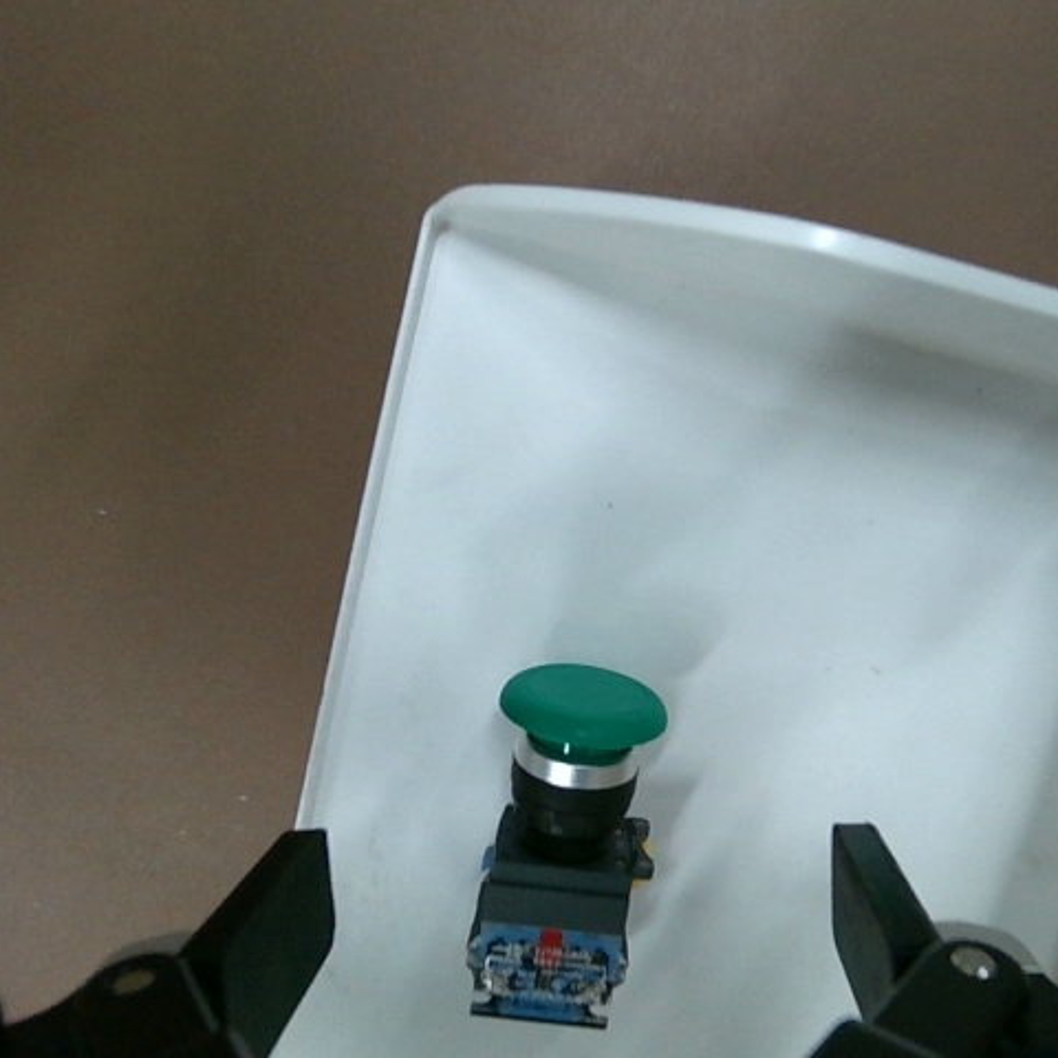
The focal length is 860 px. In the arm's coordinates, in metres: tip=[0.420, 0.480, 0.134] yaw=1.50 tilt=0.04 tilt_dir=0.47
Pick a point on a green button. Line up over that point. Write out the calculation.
Green button: at (583, 827)
Going straight down, the gripper lands at: (584, 792)
Error right in the picture ≈ 0.000 m
Error up in the picture ≈ -0.010 m
Picture right, in the arm's axes = (cos(yaw), sin(yaw)) = (cos(1.50), sin(1.50)) = (0.071, 0.997)
Picture up, in the arm's axes = (-sin(yaw), cos(yaw)) = (-0.997, 0.071)
Move = error right × picture right + error up × picture up = 0.000 × (0.071, 0.997) + (-0.010) × (-0.997, 0.071) = (0.010, -0.001) m
New position = tip + move = (0.420, 0.480) + (0.010, -0.001) = (0.430, 0.479) m
Distance to move = √(0.010² + (-0.001)²) = 0.010 m
Already lined up (within 0.02 m)? 0.010 < 0.02, so yes
